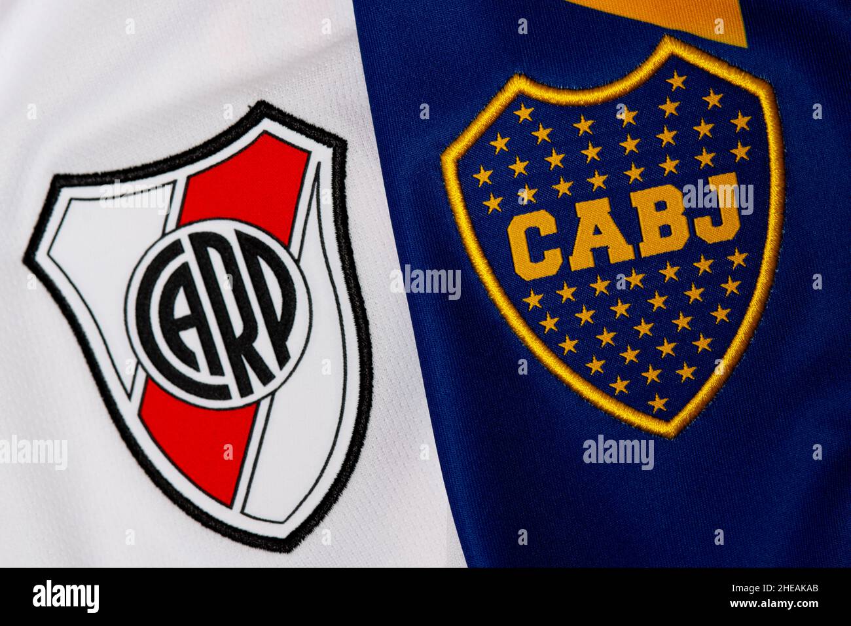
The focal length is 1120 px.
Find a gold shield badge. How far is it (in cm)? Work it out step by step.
Position in the image: (628, 227)
Endpoints: (607, 84), (655, 432)
Apparent size = sqrt((655 - 607)^2 + (432 - 84)^2) = 351 px
Actual size: about 6.8 cm
Depth = focal length * actual size / apparent size = 1120 * 6.8 / 351 = 21.7 cm
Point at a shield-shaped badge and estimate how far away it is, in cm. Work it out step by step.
Position in the image: (222, 320)
Endpoints: (178, 156), (287, 549)
Apparent size = sqrt((287 - 178)^2 + (549 - 156)^2) = 408 px
Actual size: about 8.0 cm
Depth = focal length * actual size / apparent size = 1120 * 8.0 / 408 = 22.0 cm
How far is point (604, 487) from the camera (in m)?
0.221
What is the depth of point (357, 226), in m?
0.224
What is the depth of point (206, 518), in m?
0.222
